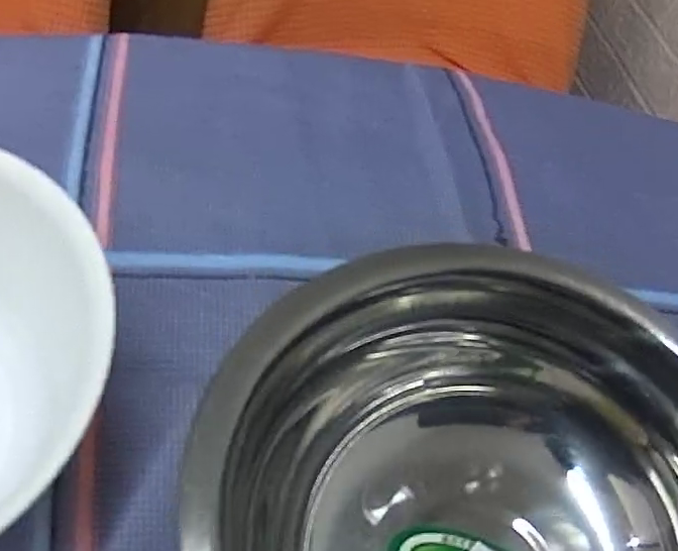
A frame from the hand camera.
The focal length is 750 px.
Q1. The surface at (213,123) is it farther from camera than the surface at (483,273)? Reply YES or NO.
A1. YES

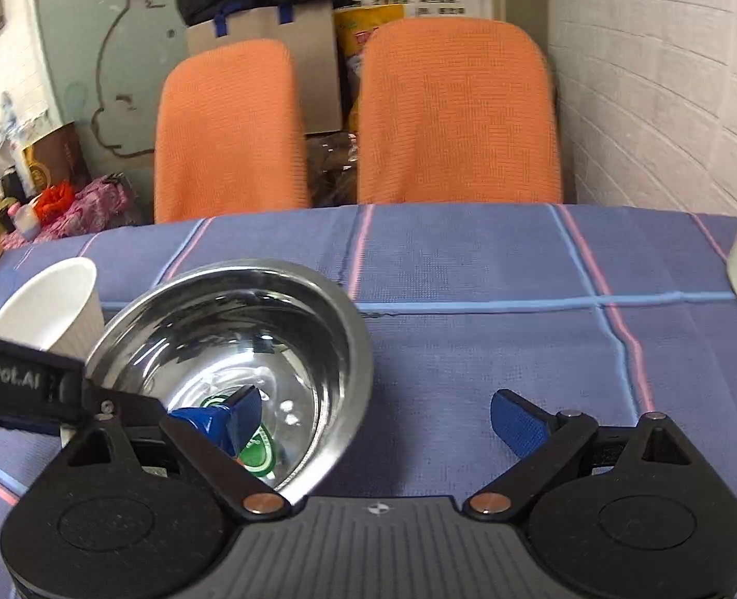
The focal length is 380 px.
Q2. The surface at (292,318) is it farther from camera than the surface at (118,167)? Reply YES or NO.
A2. NO

